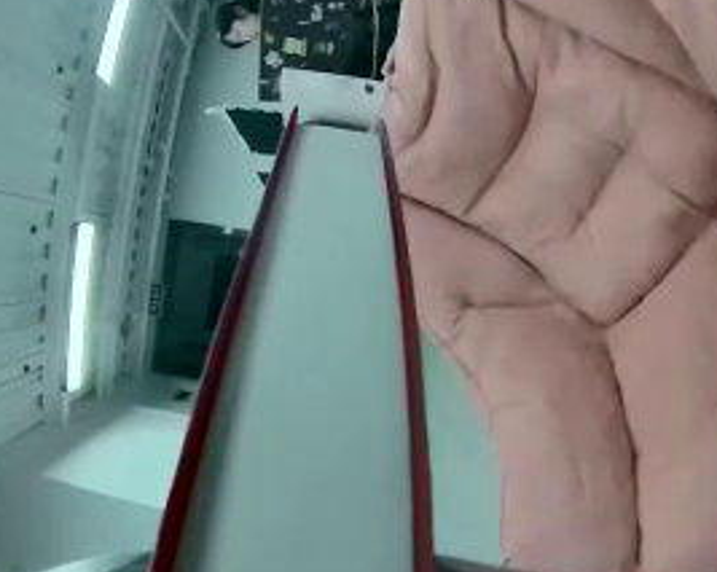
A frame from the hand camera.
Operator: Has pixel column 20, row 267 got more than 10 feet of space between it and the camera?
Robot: no
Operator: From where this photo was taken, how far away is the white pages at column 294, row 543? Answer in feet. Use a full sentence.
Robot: From the look of it, the white pages at column 294, row 543 are 0.2 feet from the camera.
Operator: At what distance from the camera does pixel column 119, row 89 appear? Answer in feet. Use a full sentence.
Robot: From where the picture was taken, pixel column 119, row 89 is about 9.1 feet away.
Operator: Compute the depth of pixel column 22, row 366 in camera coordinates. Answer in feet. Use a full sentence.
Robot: From the viewpoint of this photo, pixel column 22, row 366 is 6.9 feet away.
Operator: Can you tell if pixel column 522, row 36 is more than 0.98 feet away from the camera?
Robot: yes
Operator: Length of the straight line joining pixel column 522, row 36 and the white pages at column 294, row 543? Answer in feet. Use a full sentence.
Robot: The estimated distance from the white pages at column 294, row 543 to pixel column 522, row 36 is 1.9 feet.
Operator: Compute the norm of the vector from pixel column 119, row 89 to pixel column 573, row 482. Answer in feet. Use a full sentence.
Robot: The actual distance between pixel column 119, row 89 and pixel column 573, row 482 is close to 11.9 feet.
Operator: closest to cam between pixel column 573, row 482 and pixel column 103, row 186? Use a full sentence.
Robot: Of pixel column 573, row 482 and pixel column 103, row 186, the one in front from the camera's view is pixel column 573, row 482.
